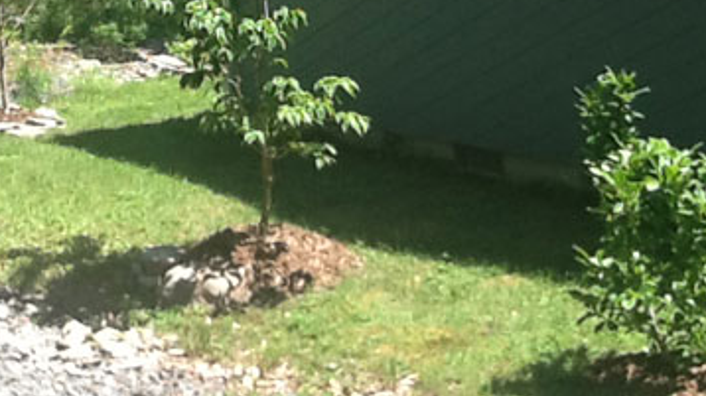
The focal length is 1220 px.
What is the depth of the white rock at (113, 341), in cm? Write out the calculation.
Endpoints: (92, 336), (136, 351)
Actual size ≈ 22.9 cm
Size in pixels = √((136 - 92)² + (351 - 336)²) = 46 px
Depth = focal length · actual size / size in pixels = 1220 · 22.9 / 46 = 607.3 cm
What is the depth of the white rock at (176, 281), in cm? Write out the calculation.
Endpoints: (179, 263), (179, 303)
Actual size ≈ 21.7 cm
Size in pixels = 303 - 263 = 40 px
Depth = focal length · actual size / size in pixels = 1220 · 21.7 / 40 = 661.9 cm
